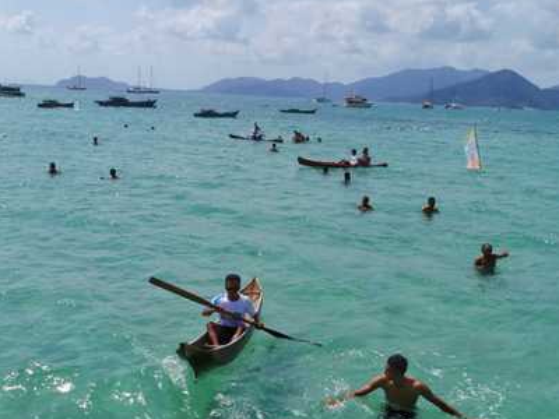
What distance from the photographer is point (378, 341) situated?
15.5m

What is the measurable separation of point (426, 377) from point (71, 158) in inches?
1574

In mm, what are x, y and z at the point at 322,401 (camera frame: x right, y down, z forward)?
(786, 3583, 12332)

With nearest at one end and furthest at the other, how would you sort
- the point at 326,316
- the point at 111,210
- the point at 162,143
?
the point at 326,316
the point at 111,210
the point at 162,143

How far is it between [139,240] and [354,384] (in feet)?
41.1

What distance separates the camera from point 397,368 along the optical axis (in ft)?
35.6

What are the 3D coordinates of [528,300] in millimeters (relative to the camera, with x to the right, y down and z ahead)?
(6891, 2558, 19041)

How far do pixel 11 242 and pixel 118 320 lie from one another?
855 centimetres

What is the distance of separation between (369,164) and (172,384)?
36.7 metres

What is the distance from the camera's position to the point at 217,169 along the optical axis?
1770 inches

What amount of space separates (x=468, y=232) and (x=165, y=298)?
48.5 feet

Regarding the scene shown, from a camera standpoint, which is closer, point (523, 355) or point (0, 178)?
point (523, 355)

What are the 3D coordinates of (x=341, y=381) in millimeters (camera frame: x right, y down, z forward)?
(1231, 3450, 13267)

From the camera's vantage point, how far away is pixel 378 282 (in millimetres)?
19948

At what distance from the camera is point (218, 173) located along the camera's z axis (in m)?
42.8

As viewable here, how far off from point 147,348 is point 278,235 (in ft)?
39.1

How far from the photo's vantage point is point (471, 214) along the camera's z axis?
105 feet

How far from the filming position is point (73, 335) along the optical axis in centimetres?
1456

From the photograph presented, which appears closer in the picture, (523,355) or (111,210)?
(523,355)

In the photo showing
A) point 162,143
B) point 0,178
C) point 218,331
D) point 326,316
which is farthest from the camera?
point 162,143

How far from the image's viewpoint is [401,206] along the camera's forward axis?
110 feet

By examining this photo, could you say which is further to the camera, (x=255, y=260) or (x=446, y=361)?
(x=255, y=260)

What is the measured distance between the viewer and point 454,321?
667 inches
